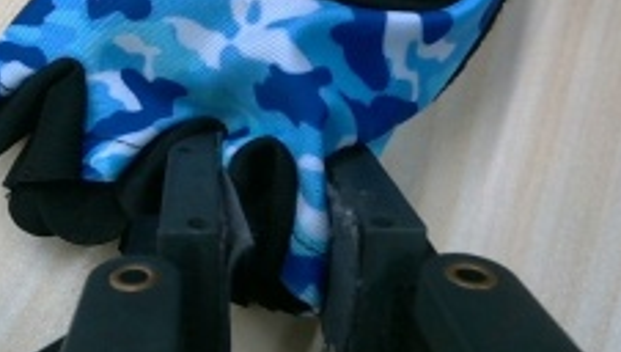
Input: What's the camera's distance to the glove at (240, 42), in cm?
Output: It's 8.3 cm away.
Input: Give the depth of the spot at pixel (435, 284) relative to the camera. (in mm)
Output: Roughly 68 mm from the viewpoint.
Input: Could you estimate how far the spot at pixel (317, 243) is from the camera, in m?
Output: Estimated at 0.085 m.
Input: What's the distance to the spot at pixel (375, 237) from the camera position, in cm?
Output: Approximately 7.3 cm.
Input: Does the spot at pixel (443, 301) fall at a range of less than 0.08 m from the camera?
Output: yes
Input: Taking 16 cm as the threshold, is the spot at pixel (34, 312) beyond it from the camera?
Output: no
